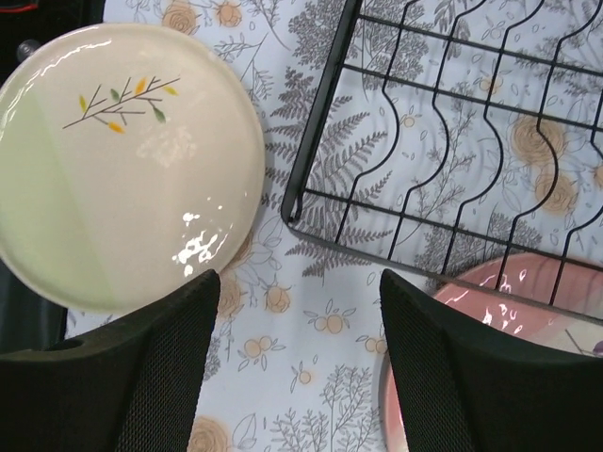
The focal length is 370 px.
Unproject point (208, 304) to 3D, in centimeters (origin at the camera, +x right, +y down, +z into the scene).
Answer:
(-3.4, 2.7, 13.5)

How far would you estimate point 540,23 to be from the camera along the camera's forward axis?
0.273m

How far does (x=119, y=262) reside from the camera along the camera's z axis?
265 millimetres

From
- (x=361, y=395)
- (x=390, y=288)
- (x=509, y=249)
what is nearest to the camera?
(x=390, y=288)

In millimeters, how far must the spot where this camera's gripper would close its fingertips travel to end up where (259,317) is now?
127

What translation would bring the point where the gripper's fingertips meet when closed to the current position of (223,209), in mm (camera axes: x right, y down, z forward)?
(-54, -34, 115)

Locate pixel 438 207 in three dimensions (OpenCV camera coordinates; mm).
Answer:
(98, -16, 265)

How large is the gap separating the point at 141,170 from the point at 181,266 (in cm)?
7.6

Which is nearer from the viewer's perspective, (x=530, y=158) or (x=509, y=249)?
(x=509, y=249)

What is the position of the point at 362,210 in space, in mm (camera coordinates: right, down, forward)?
(44, -14, 268)

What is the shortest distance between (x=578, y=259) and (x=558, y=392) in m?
0.260

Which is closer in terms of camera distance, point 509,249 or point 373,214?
point 509,249

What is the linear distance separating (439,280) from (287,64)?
0.638 feet

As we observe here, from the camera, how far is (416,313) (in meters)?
0.102

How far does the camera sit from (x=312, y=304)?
0.866ft

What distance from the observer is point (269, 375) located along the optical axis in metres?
0.261

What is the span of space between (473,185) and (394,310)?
17.6 centimetres

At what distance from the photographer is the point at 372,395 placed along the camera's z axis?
10.12 inches

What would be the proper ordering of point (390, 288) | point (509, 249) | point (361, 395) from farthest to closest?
point (361, 395) → point (509, 249) → point (390, 288)

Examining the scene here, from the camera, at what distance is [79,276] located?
0.265m

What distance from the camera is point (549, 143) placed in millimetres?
244

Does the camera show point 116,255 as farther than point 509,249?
Yes

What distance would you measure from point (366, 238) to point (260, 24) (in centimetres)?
18.3

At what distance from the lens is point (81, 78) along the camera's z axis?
0.892 ft

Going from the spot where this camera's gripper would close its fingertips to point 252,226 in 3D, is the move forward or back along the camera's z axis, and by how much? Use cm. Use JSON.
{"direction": "forward", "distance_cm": 12.1}

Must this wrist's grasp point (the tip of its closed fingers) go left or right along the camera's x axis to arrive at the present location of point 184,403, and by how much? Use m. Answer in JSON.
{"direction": "left", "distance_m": 0.033}

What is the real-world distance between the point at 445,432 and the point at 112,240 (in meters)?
0.253
